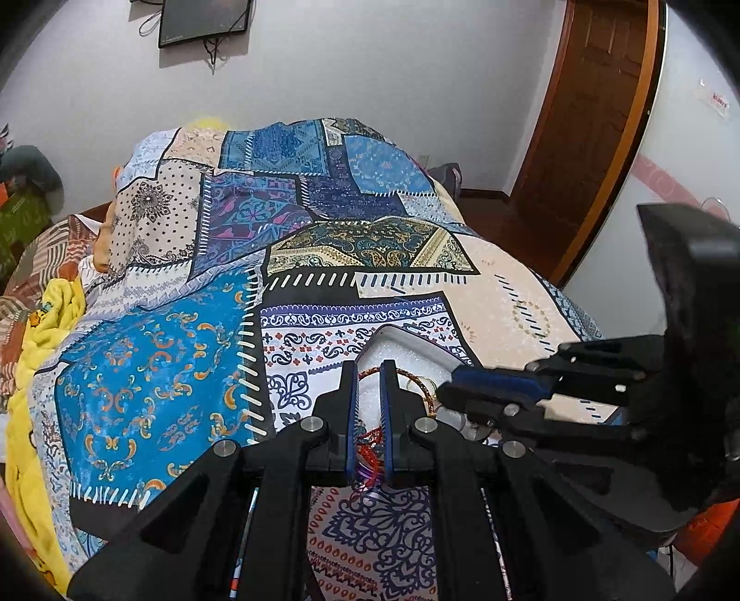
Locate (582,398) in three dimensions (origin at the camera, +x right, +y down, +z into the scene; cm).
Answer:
(11.3, 5.4, 11.3)

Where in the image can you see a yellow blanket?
(41, 333)

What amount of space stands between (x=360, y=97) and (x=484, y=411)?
1504 millimetres

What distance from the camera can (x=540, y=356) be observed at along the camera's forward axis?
246 millimetres

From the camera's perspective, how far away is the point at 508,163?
1822 millimetres

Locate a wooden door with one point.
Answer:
[588,115]

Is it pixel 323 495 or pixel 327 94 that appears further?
pixel 327 94

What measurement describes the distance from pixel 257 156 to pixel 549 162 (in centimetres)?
183.5

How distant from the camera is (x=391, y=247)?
0.297m

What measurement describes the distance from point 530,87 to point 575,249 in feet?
4.357

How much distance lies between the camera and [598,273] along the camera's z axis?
902 millimetres

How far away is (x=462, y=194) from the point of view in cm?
190.2

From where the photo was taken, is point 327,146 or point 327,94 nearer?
point 327,146

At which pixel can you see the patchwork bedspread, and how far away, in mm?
(153,370), 164 mm

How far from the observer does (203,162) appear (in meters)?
0.481

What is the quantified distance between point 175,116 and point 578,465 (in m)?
1.538

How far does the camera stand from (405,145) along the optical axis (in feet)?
4.880

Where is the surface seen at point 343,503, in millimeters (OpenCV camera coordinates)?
(-16, 120, 134)

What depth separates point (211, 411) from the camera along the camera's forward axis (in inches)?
6.02

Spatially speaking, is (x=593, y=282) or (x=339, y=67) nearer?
(x=593, y=282)
